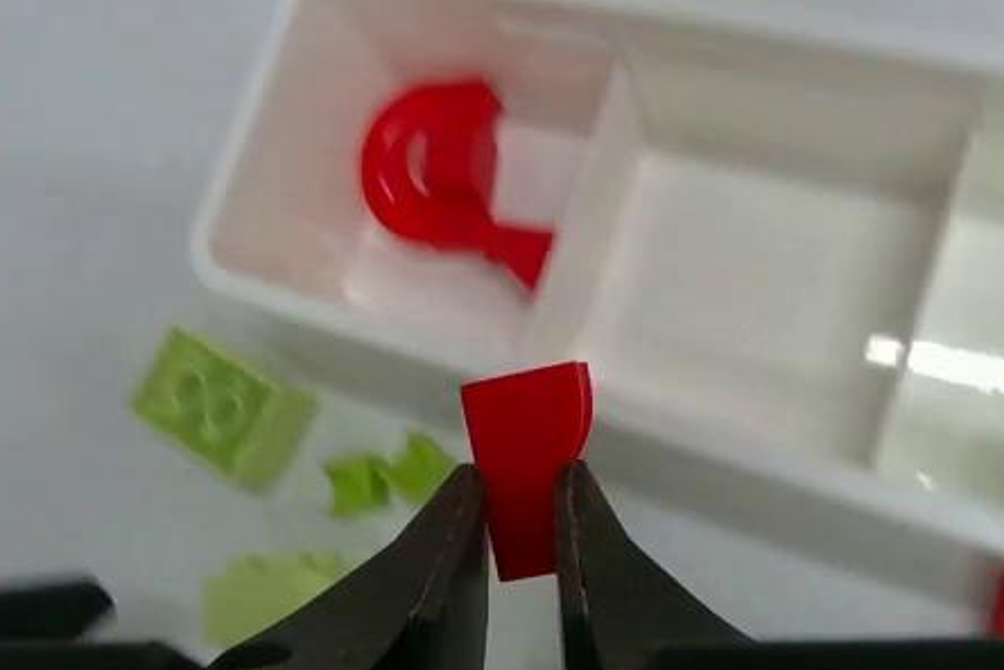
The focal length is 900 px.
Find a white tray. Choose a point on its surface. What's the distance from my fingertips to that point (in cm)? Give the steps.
Where the fingertips would meet: pixel (524, 482), depth ≈ 14.9 cm
White tray: pixel (851, 263), depth ≈ 23.9 cm
Forward = object depth − fingertip depth = 23.9 − 14.9 = 9.0 cm
Right of the fingertips ≈ 8.4 cm
Down from the fingertips ≈ -4.7 cm
Total distance = √(forward² + right² + down²) = √(9.0² + 8.4² + (-4.7)²) = 13.2 cm
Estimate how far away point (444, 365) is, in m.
0.20
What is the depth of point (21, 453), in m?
0.32
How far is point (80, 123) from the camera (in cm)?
33.5
